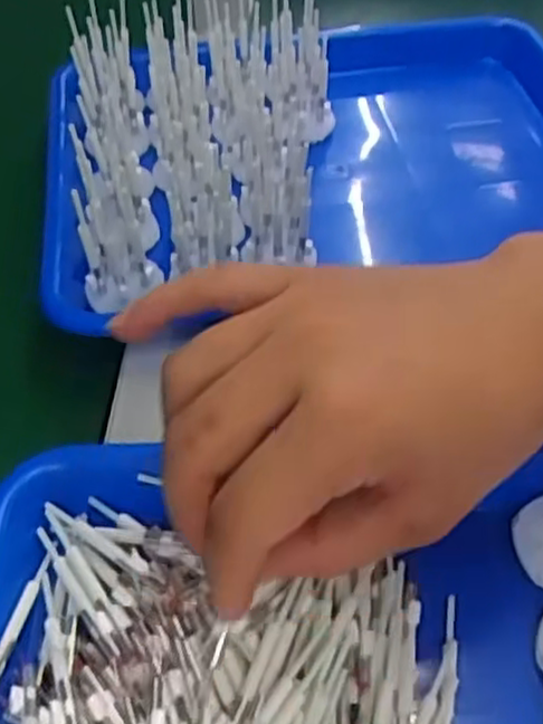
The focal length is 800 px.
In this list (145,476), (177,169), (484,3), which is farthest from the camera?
(484,3)

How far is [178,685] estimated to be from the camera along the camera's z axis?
276 millimetres

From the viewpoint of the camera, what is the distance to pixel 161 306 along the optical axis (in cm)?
27.7

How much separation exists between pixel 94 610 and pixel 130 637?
16 mm

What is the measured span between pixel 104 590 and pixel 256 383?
106 mm

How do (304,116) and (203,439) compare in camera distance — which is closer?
(203,439)

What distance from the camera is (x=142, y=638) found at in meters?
0.285

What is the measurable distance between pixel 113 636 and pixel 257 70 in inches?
13.27

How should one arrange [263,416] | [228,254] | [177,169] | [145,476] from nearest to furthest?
[263,416] < [145,476] < [228,254] < [177,169]

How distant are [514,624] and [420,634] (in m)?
0.035

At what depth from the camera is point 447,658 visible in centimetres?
28.9

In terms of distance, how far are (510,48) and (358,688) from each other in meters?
0.445

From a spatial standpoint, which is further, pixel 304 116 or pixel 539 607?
pixel 304 116

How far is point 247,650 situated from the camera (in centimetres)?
28.5

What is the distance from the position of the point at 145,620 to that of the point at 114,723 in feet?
0.103

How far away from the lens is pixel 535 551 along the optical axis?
0.997 feet

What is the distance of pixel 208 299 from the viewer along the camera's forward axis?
275mm

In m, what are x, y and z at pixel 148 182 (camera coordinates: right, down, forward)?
(-0.071, -0.103, 0.449)

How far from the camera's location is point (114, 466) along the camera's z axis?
0.326 m

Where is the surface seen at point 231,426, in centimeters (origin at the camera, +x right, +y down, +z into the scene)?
(-1.2, 1.9, 24.3)

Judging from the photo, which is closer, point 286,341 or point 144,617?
point 286,341

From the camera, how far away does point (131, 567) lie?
0.292 meters

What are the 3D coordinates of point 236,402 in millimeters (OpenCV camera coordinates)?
(-10, 12, 241)
